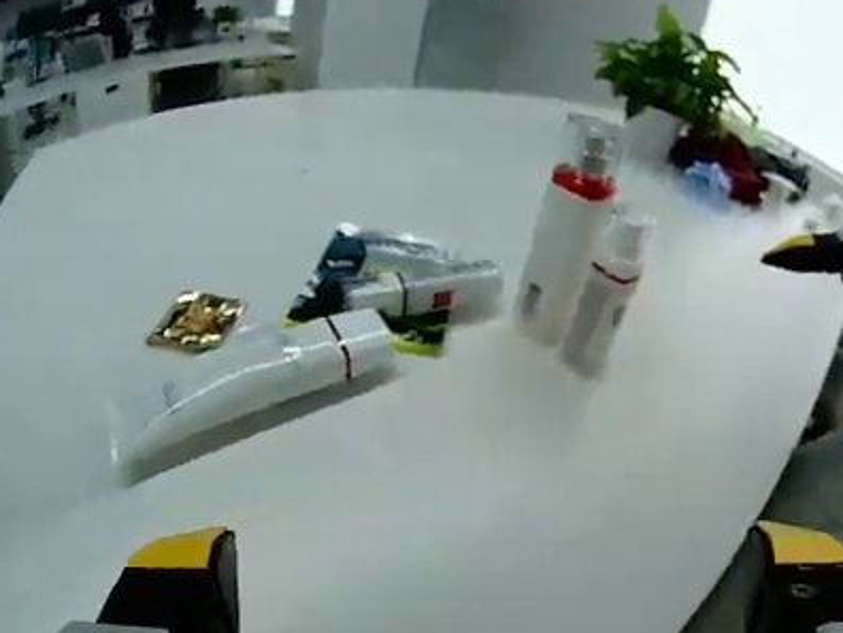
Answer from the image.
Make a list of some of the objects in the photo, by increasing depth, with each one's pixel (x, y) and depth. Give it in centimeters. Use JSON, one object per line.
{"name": "white squeeze tube", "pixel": [256, 371], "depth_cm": 23.5}
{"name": "white bottle", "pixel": [614, 278], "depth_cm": 27.6}
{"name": "white bottle", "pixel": [577, 205], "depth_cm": 27.8}
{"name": "white squeeze tube", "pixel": [465, 288], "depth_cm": 33.8}
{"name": "light blue object", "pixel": [707, 182], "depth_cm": 79.8}
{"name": "green potted plant", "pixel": [671, 79], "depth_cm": 81.0}
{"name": "green potted plant", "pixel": [224, 18], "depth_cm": 356.6}

